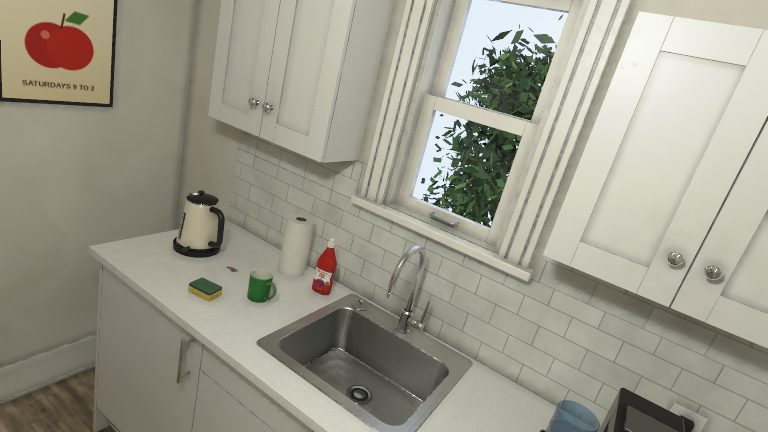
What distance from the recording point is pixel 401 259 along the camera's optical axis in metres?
1.356

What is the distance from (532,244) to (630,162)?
411mm

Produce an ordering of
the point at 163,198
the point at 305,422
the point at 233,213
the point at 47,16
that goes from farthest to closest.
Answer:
1. the point at 163,198
2. the point at 233,213
3. the point at 47,16
4. the point at 305,422

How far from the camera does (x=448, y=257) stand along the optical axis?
153.2 cm

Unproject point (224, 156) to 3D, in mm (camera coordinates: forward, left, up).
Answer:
(2078, 751, 280)

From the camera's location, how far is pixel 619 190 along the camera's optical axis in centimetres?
103.8

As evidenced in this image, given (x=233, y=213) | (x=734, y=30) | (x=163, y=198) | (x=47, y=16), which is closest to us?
(x=734, y=30)

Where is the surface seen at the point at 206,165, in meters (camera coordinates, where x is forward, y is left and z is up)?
(2.158, 0.868, 0.247)

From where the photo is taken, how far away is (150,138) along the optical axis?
2078mm

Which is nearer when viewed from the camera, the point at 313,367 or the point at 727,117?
the point at 727,117

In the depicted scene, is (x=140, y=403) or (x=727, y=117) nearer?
(x=727, y=117)

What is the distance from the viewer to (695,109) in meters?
0.939

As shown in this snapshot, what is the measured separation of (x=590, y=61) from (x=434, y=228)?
2.248 ft

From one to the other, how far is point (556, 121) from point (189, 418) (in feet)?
4.989

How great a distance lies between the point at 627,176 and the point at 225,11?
1456 millimetres

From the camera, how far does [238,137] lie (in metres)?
2.008

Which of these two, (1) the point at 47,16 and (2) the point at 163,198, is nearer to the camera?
(1) the point at 47,16

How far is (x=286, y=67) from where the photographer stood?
1518 mm

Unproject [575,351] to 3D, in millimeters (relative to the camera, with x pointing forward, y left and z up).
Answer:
(1350, -586, -415)

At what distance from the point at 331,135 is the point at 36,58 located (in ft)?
3.690

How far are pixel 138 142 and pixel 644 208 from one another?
2.038 metres

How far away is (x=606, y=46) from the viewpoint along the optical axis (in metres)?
1.170

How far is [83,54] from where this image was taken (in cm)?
171.3
